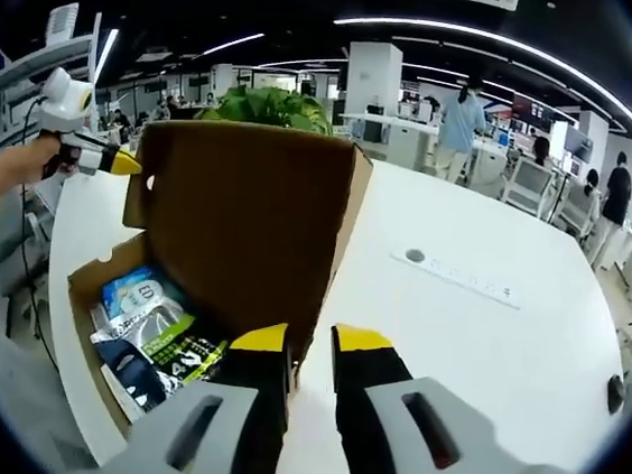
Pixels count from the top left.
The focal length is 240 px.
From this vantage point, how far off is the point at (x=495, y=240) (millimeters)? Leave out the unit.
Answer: 487
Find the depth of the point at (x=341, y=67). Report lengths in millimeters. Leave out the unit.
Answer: 4878
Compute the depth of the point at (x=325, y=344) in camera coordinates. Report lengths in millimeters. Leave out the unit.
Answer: 271
